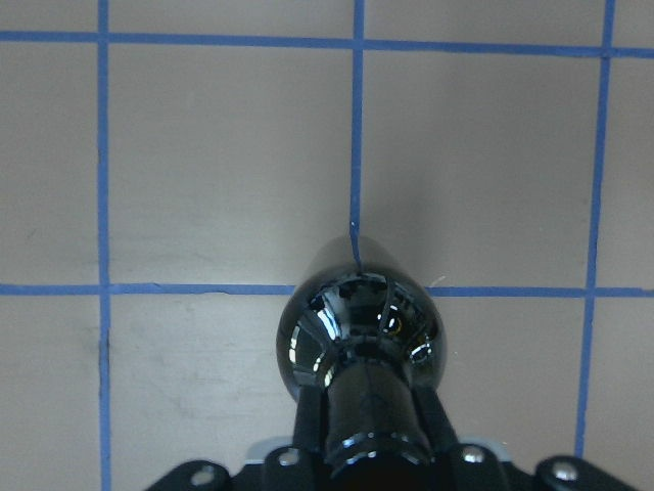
Tell me the distance between the camera and the spot at pixel 521,211. -> 46.9 centimetres
Between the spot at pixel 42,47 and the spot at pixel 565,398, how far is it? -> 61.7 centimetres
Give me the depth of the spot at pixel 317,240. -> 46.4 centimetres
Taking depth into account, what's the distance between the spot at pixel 521,211 and the spot at pixel 370,270? -> 31.5 centimetres
camera to the spot at pixel 173,219 distance pls -> 45.7 centimetres
The spot at pixel 565,398 vs the spot at pixel 370,270: how much deeper into the scene is the first? -> 27.5 centimetres
